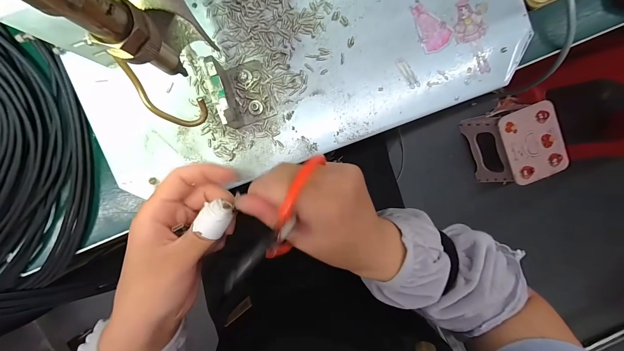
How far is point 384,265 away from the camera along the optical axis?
21.5cm

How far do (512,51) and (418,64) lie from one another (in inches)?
3.35

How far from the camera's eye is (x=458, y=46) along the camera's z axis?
0.242m

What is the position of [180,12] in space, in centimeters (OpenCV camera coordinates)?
(-6.4, -7.9, 13.1)

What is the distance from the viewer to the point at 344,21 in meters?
0.237

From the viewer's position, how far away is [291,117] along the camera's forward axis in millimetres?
242

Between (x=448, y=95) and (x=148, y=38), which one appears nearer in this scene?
(x=148, y=38)

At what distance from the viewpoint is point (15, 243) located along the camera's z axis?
24.7 centimetres

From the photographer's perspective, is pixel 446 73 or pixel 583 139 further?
pixel 583 139

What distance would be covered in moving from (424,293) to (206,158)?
0.217m

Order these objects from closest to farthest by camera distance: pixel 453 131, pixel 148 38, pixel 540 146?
pixel 148 38, pixel 540 146, pixel 453 131

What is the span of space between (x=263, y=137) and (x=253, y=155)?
0.059 ft

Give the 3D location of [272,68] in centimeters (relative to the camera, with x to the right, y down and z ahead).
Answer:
(-3.4, -9.4, 23.7)

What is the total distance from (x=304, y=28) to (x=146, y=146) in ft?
0.569

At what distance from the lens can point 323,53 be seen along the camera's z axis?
0.238m

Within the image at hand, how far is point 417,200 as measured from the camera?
4.405 ft

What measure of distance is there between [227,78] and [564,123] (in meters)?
1.264

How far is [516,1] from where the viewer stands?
0.794 feet

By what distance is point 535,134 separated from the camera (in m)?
0.803

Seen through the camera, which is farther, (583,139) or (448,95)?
(583,139)

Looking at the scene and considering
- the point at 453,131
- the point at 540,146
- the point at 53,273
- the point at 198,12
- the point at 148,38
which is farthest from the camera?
the point at 453,131

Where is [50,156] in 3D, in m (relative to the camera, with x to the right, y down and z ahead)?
(-0.234, -0.017, 0.241)

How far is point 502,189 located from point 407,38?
1.036 meters
